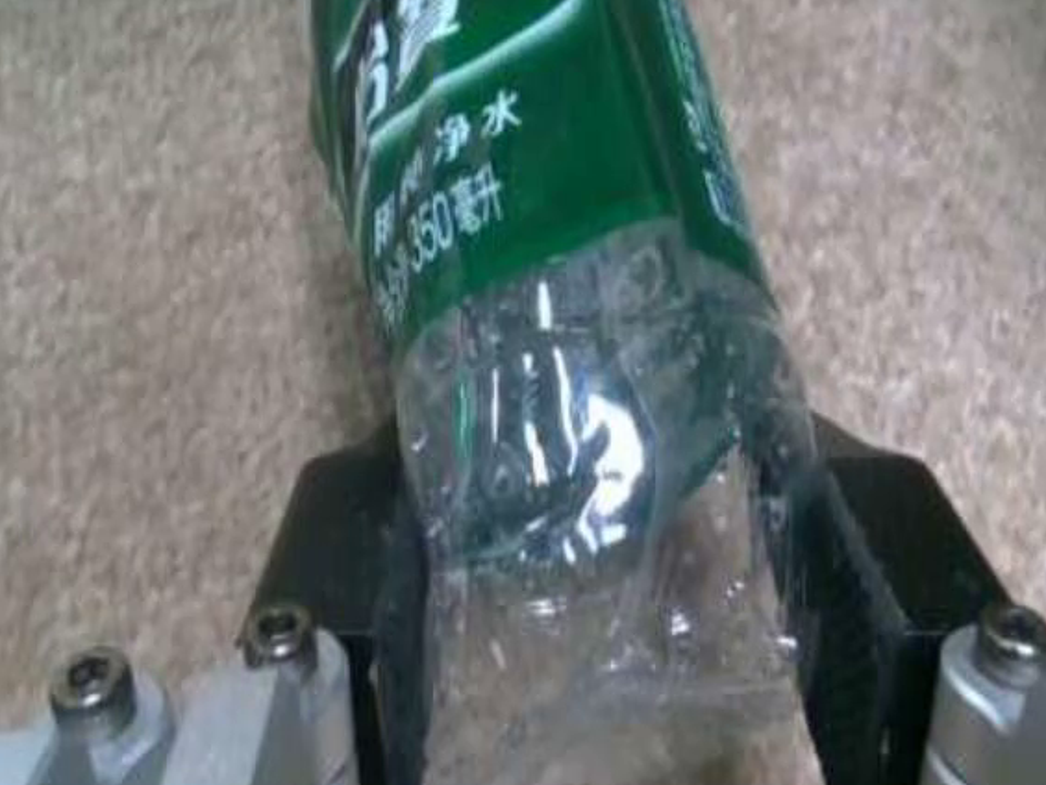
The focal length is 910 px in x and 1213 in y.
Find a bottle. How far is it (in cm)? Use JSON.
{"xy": [606, 426], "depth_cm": 9.8}
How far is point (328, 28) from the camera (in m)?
0.130
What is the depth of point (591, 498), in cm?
9.6
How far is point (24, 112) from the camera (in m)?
0.177
